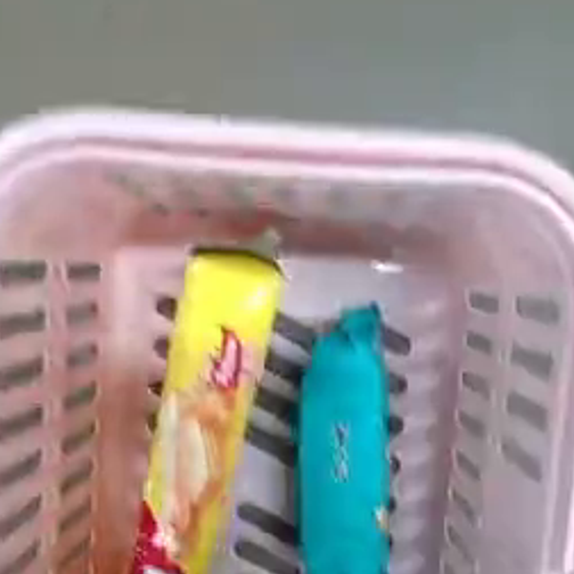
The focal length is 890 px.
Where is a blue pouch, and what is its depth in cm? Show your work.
Pixel: (342, 395)
Edges: (299, 463), (388, 463)
Size in pixels = 388 - 299 = 89 px
True size ≈ 3.6 cm
Distance from the camera = focal length · true size / size in pixels = 890 · 3.6 / 89 = 36.0 cm
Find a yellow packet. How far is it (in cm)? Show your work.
Pixel: (231, 285)
Edges: (143, 504), (223, 522)
Size in pixels = √((223 - 143)² + (522 - 504)²) = 82 px
True size ≈ 2.9 cm
Distance from the camera = focal length · true size / size in pixels = 890 · 2.9 / 82 = 31.5 cm
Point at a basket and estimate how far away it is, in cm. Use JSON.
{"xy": [58, 235], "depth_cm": 30.6}
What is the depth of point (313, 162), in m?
0.24
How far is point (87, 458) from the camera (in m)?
0.38
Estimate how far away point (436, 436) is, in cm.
40.0
